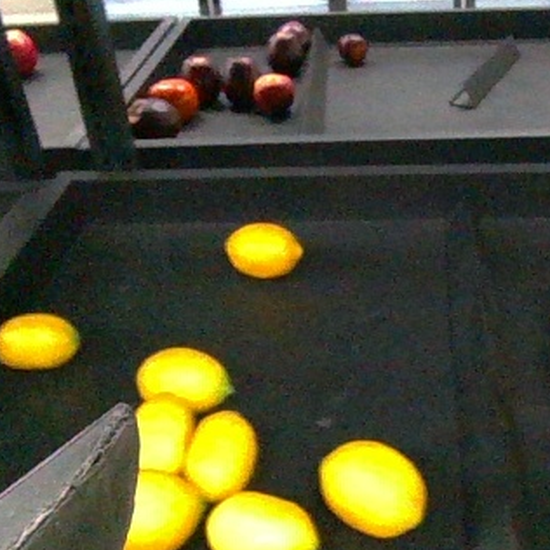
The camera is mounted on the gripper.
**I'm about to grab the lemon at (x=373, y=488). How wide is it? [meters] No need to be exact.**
0.08

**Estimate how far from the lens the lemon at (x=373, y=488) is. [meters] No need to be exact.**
0.51

